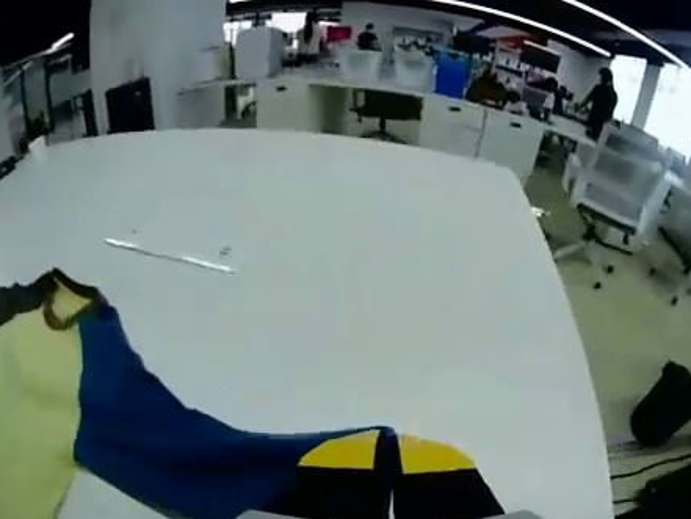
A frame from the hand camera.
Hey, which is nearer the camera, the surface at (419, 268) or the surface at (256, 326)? The surface at (256, 326).
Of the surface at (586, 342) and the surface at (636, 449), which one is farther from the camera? The surface at (586, 342).
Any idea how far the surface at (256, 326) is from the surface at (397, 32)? About 270.0 inches.
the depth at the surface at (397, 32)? About 211.5 inches.
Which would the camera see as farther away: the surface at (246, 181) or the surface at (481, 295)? The surface at (246, 181).
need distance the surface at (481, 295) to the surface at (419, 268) About 3.6 inches.
